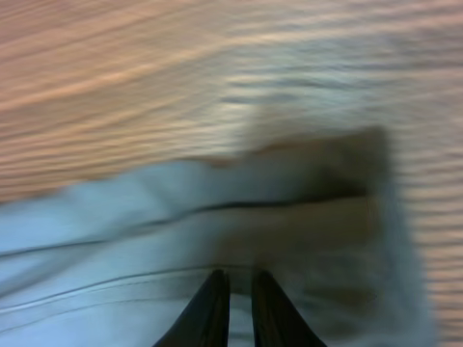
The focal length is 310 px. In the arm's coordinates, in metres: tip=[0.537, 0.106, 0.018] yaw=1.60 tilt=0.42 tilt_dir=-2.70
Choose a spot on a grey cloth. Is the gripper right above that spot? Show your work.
Grey cloth: at (73, 268)
Where the gripper would land: (247, 266)
Error right in the picture ≈ -0.070 m
Error up in the picture ≈ -0.005 m
Picture right, in the arm's axes = (cos(yaw), sin(yaw)) = (cos(1.60), sin(1.60)) = (-0.029, 1.000)
Picture up, in the arm's axes = (-sin(yaw), cos(yaw)) = (-1.000, -0.029)
Move = error right · picture right + error up · picture up = -0.070 · (-0.029, 1.000) + (-0.005) · (-1.000, -0.029) = (0.007, -0.070) m
Target = tip + move = (0.537, 0.106) + (0.007, -0.070) = (0.544, 0.036) m
Length of the move = √(0.007² + (-0.070)²) = 0.070 m
Lined up (within 0.02 m)? 0.070 ≥ 0.02, so no
